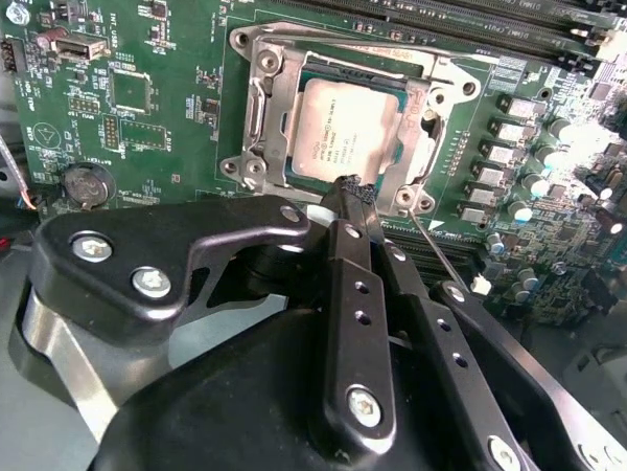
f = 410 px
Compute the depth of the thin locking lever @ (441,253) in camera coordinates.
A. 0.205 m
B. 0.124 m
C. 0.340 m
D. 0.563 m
A. 0.205 m

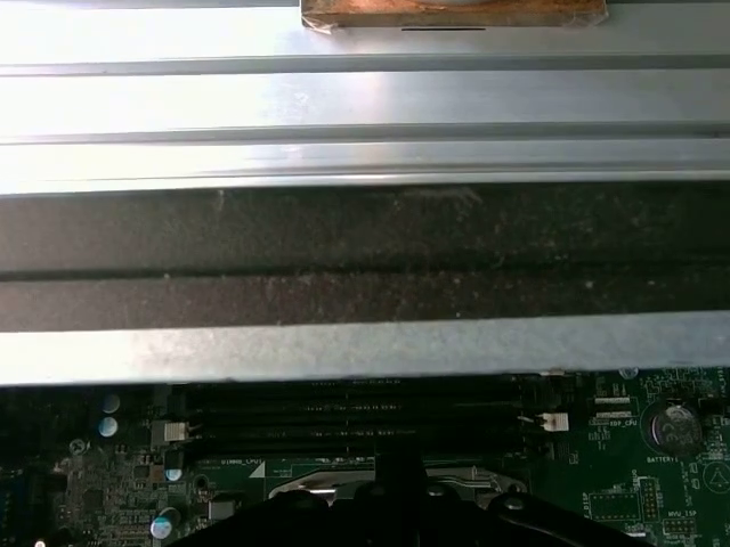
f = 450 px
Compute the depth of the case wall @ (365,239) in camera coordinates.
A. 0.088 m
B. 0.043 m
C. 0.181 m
B. 0.043 m

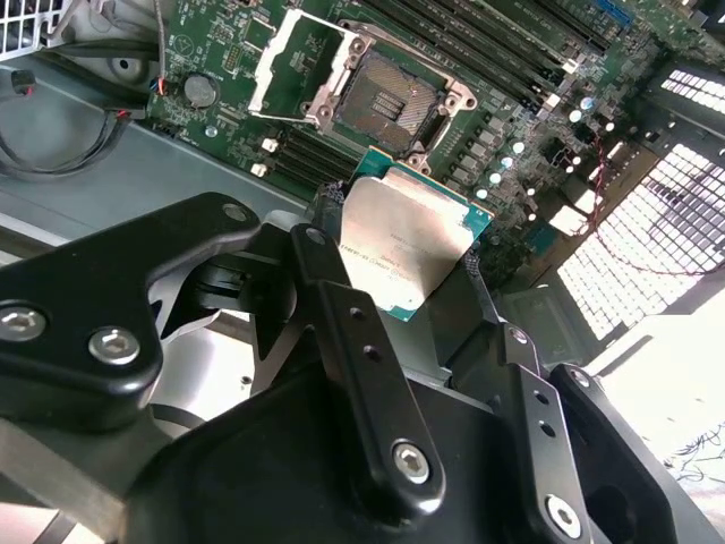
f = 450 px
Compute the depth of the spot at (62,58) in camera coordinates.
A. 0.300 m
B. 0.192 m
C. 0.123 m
A. 0.300 m

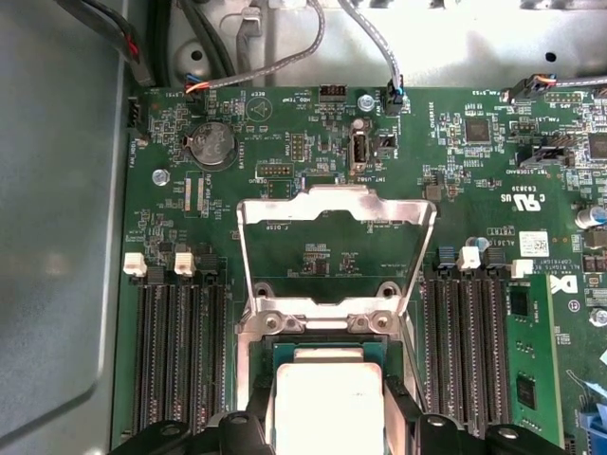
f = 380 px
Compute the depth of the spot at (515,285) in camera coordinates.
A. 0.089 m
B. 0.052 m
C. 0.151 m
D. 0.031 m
C. 0.151 m

